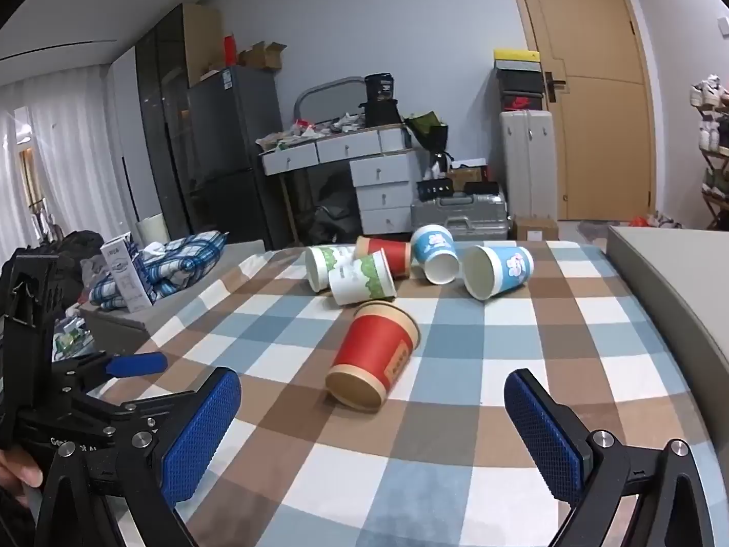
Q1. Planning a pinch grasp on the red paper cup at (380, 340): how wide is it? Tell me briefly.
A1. Looks like 5.7 centimetres.

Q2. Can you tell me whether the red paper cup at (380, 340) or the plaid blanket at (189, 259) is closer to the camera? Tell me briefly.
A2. The red paper cup, it seems.

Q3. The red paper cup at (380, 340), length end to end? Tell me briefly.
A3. About 9.8 centimetres, I think.

